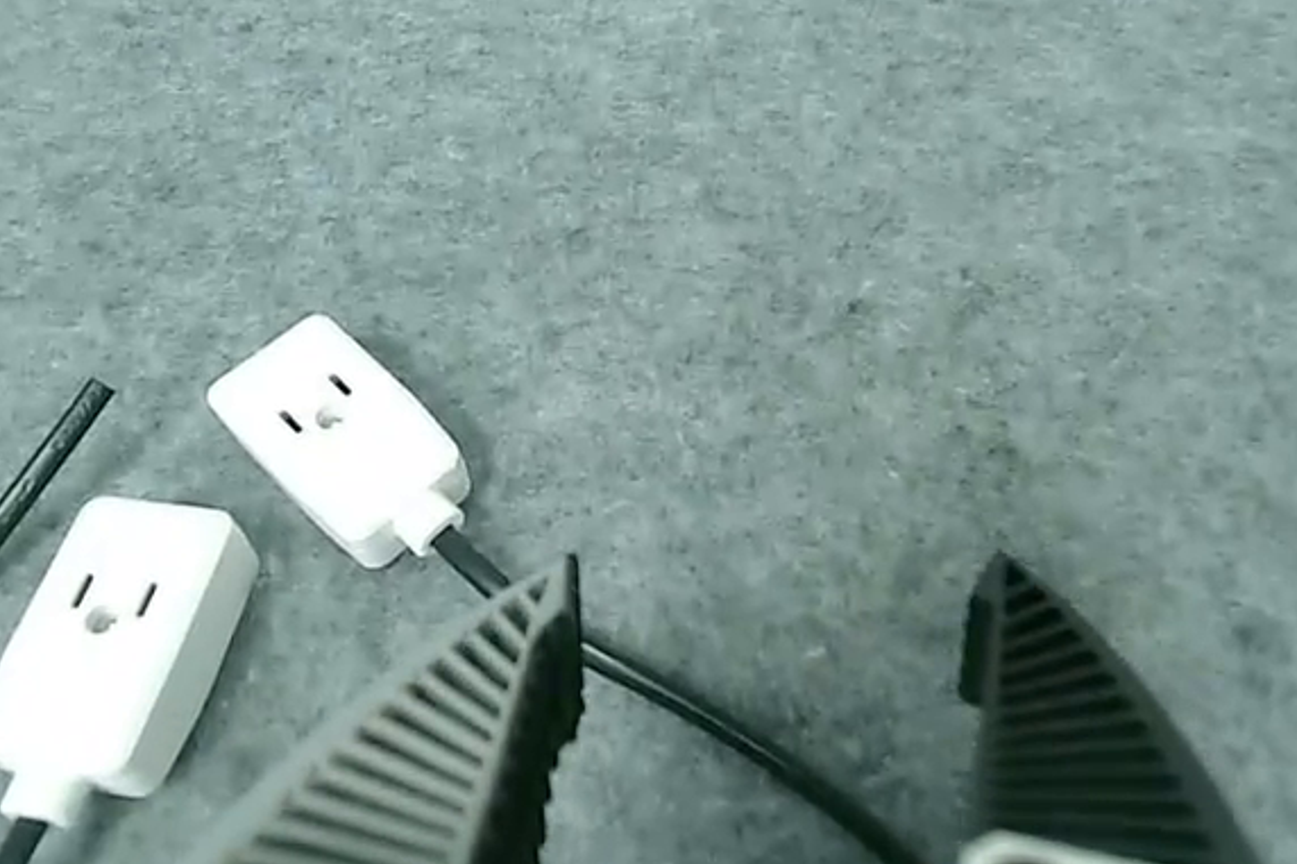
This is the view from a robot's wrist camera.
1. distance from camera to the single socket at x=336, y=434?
20.0 cm.
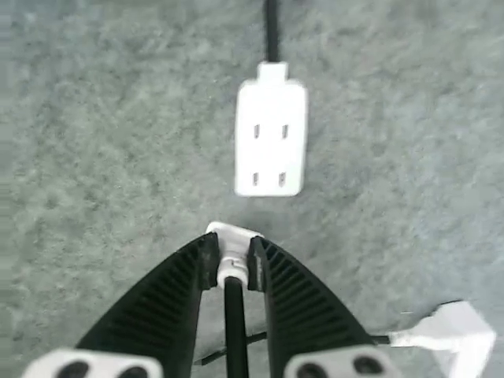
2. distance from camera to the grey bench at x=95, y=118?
15.8 cm.
